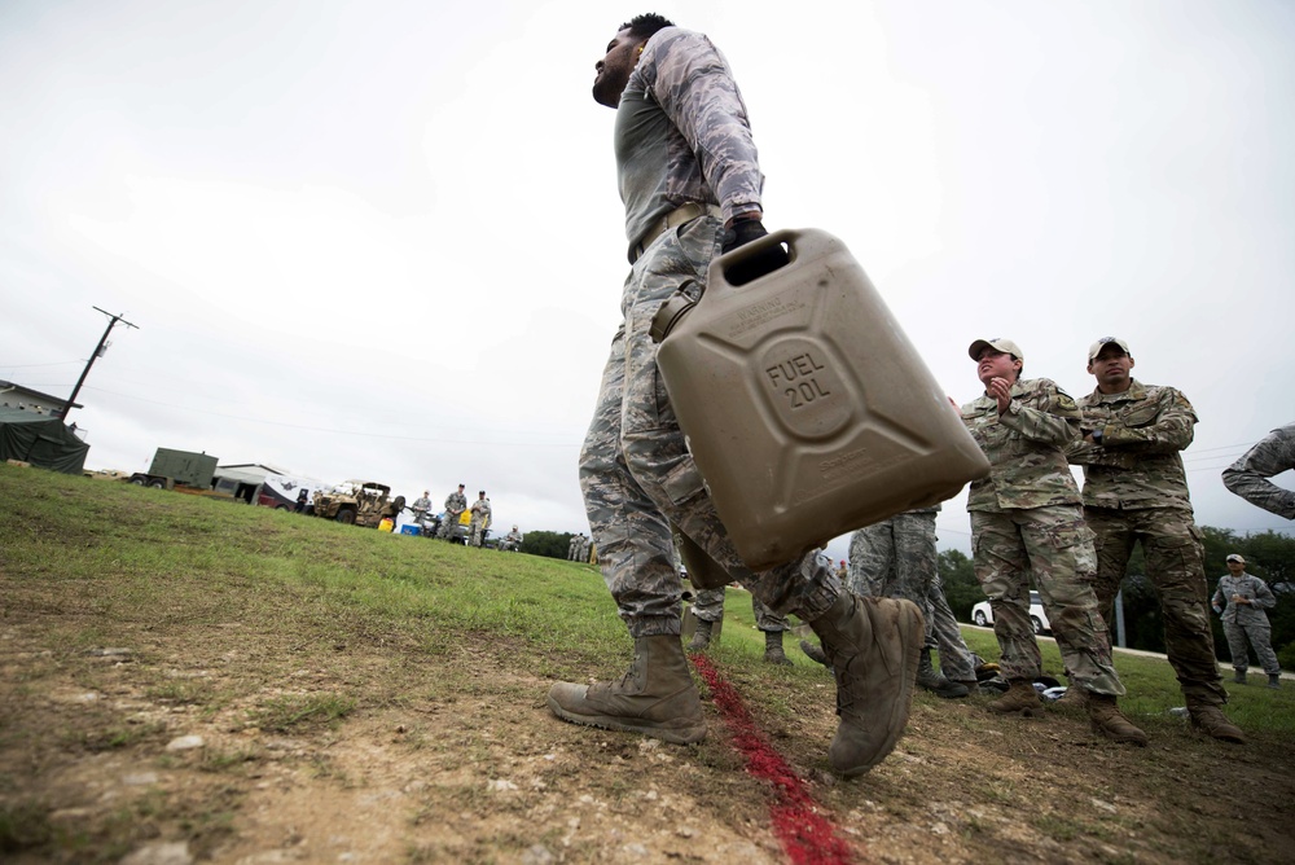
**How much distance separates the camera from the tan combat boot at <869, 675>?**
The depth is 118 cm.

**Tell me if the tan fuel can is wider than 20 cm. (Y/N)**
Y

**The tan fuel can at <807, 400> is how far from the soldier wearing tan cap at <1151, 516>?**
roughly 197 cm

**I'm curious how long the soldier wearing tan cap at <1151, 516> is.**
Estimated 145 cm.

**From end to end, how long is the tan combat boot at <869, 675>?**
Roughly 31 cm at its longest.

